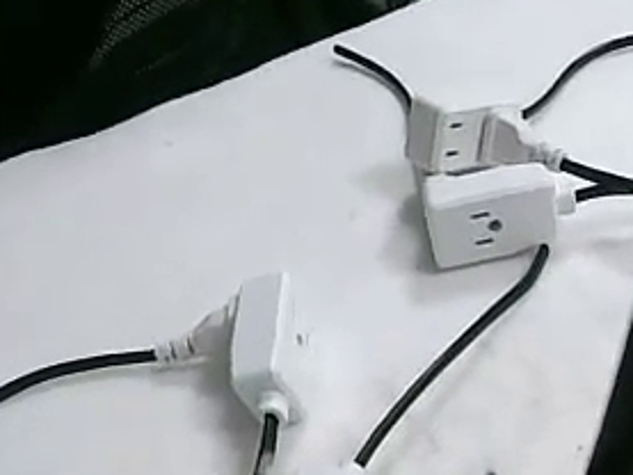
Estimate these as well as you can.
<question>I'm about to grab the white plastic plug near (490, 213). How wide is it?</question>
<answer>I'd put it at 3.1 cm.</answer>
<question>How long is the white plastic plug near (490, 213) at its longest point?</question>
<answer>5.3 cm end to end.</answer>
